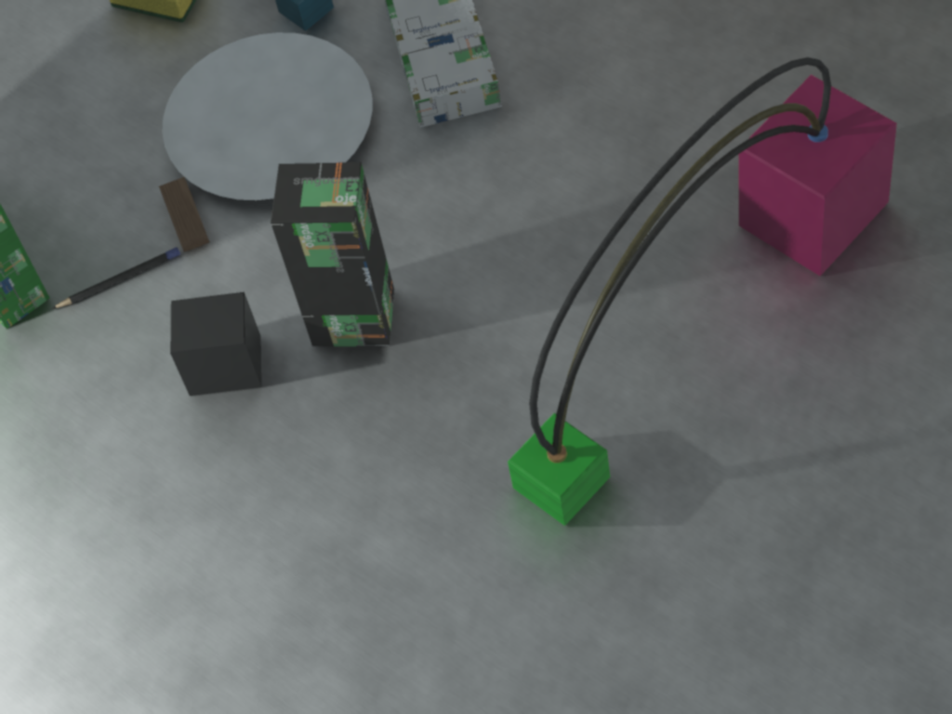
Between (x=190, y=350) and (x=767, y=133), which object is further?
(x=190, y=350)

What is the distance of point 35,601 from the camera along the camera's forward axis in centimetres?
177.1

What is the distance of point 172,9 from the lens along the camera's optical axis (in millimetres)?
2103

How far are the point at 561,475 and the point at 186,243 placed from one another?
0.472 m

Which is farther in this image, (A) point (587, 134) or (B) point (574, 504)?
(A) point (587, 134)

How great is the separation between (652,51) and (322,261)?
46.9 centimetres

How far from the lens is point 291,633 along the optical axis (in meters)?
1.726

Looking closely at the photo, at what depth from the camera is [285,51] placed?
2.065 meters

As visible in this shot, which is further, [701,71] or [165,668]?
[701,71]

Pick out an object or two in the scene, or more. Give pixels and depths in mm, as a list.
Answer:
- box (334, 253): 1747 mm
- block (184, 214): 1961 mm

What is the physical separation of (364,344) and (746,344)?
353 mm

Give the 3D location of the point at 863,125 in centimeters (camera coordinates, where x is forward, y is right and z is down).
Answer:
(179.3, 34.7, -20.8)

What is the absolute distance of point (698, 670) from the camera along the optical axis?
166.6cm

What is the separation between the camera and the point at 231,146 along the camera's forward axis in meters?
2.016

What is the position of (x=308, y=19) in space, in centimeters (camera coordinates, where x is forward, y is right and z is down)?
(208.4, -17.5, -35.1)

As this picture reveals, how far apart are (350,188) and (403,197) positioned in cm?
24.3

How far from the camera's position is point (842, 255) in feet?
6.132

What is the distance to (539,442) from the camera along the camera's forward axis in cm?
170.6
